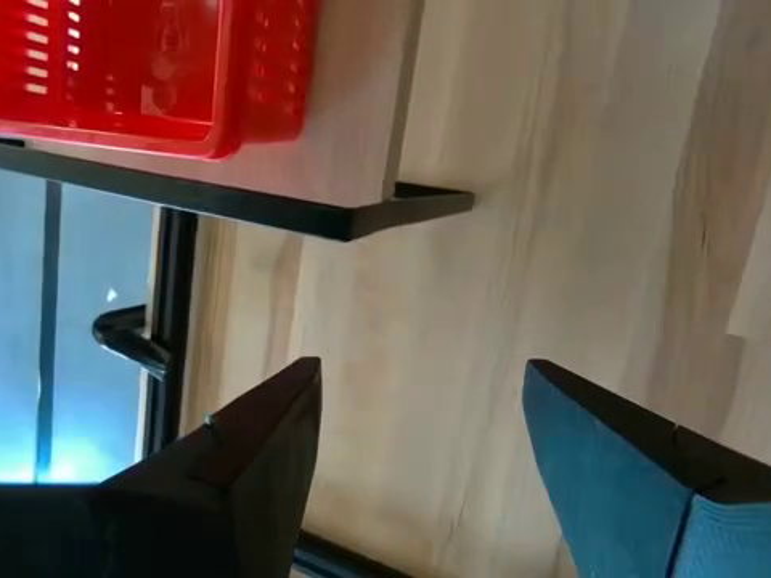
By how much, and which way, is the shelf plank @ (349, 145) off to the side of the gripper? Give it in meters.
0.024 meters to the left
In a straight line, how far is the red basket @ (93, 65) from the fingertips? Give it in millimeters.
224 millimeters
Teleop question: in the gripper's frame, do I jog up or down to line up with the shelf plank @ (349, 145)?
up
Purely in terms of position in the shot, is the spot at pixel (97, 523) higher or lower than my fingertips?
lower
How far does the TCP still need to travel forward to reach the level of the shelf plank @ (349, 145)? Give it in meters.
0.103 meters
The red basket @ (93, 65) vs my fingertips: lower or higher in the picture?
higher
